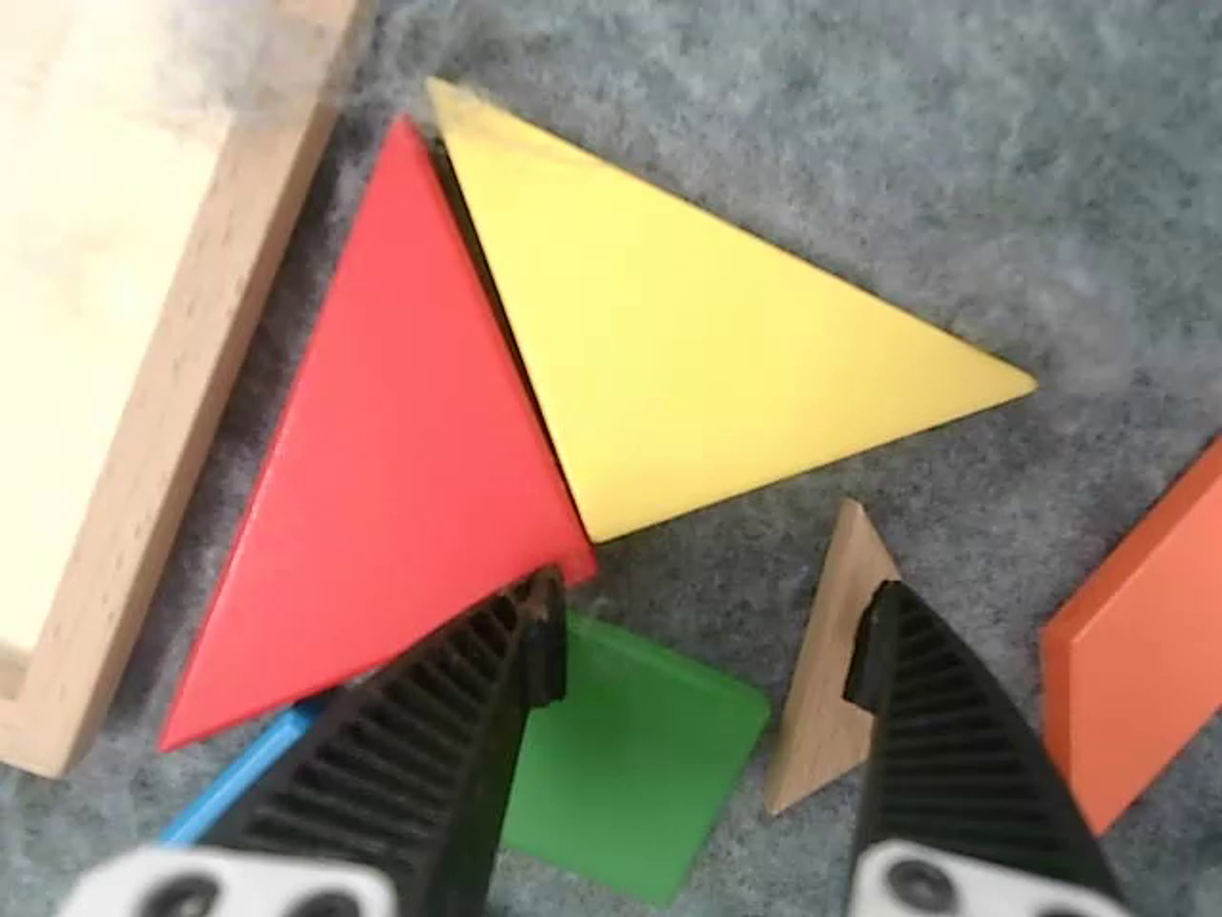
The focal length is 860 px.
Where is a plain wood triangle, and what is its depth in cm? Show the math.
Position in the image: (829, 671)
Edge pixels: (810, 793), (876, 530)
Apparent span = √((876 − 810)² + (793 − 530)²) = 271 px
True span ≈ 4.0 cm
Distance = focal length × true span / apparent span = 860 × 4.0 / 271 = 12.7 cm
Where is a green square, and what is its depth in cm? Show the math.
Position in the image: (631, 757)
Edge pixels: (585, 878), (674, 652)
Apparent span = √((674 − 585)² + (878 − 652)²) = 243 px
True span ≈ 3.6 cm
Distance = focal length × true span / apparent span = 860 × 3.6 / 243 = 12.7 cm
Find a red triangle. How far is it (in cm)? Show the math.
Position in the image: (384, 476)
Edge pixels: (275, 432), (593, 553)
Apparent span = √((593 − 275)² + (553 − 432)²) = 340 px
True span ≈ 4.7 cm
Distance = focal length × true span / apparent span = 860 × 4.7 / 340 = 11.9 cm
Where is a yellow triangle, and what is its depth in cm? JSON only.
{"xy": [688, 342], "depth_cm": 12.3}
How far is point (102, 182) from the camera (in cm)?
12.3
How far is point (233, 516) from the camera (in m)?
0.13
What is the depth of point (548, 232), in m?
0.12
